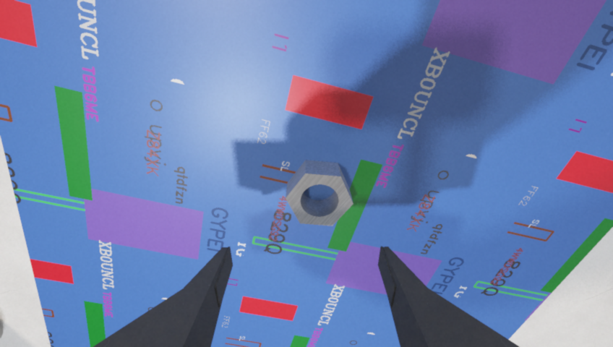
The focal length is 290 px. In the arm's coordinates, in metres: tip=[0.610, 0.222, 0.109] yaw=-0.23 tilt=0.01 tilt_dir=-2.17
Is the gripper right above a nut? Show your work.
Nut: pixel (322, 207)
Spot straight below the gripper: (305, 217)
Offset right in the image ≈ 0.010 m
Offset up in the image ≈ 0.000 m
Image right, in the arm's axes = (cos(yaw), sin(yaw)) = (cos(-0.23), sin(-0.23)) = (0.974, -0.228)
Image up, in the arm's axes = (-sin(yaw), cos(yaw)) = (0.228, 0.974)
Move = offset right × image right + offset up × image up = 0.010 × (0.974, -0.228) + 0.000 × (0.228, 0.974) = (0.010, -0.002) m
New position = tip + move = (0.610, 0.222) + (0.010, -0.002) = (0.620, 0.220) m
Distance to move = √(0.010² + (-0.002)²) = 0.010 m
Lined up (within 0.02 m)? 0.010 < 0.02, so yes
